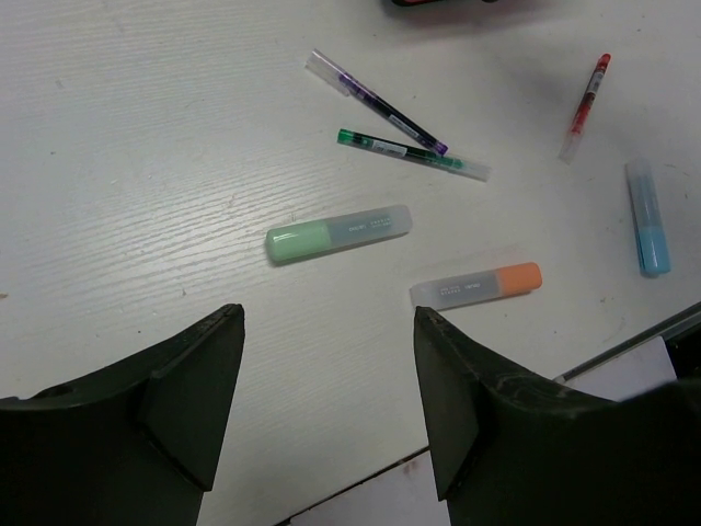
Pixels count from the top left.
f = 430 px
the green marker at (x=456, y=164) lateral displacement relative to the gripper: Right by 104 mm
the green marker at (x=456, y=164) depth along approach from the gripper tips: 228 mm
